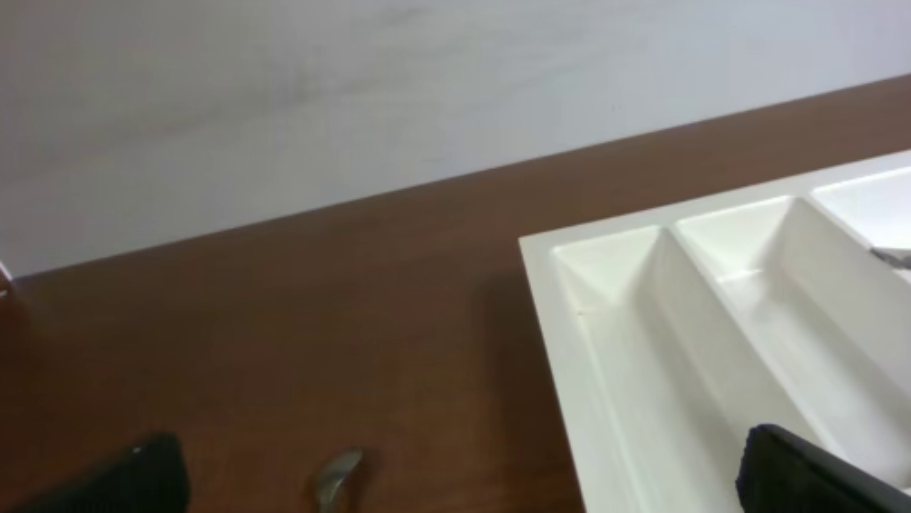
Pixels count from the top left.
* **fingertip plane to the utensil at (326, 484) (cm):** 15
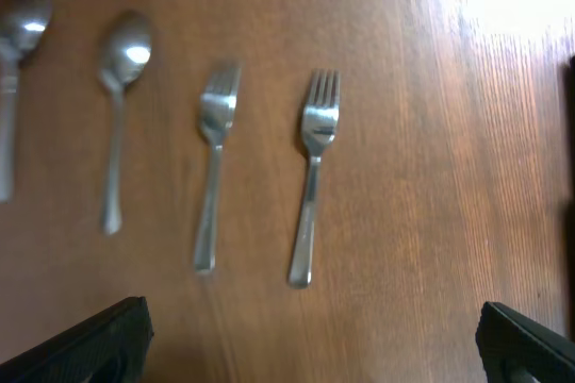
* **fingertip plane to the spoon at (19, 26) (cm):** 24
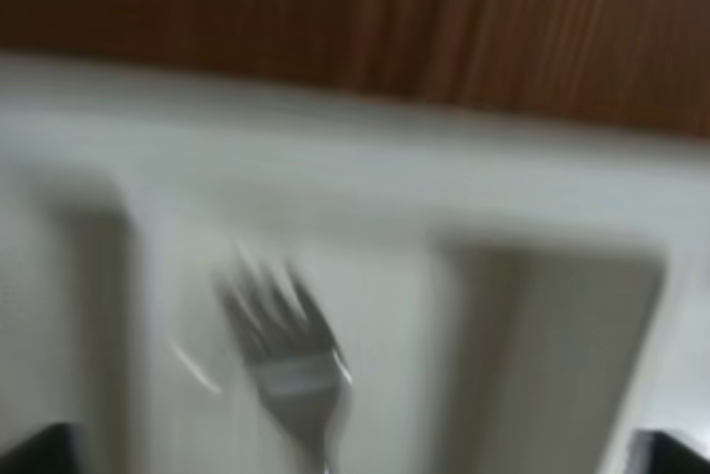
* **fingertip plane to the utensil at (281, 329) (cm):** 9
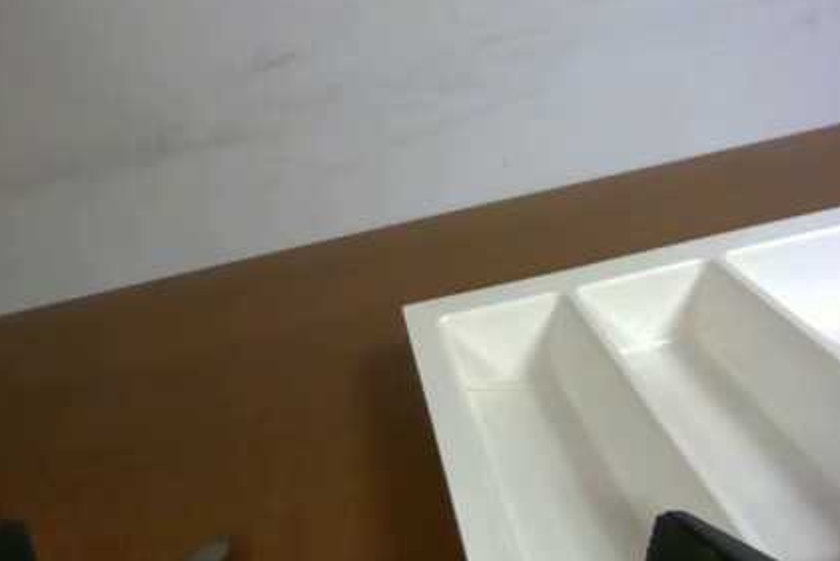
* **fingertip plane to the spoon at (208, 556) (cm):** 16
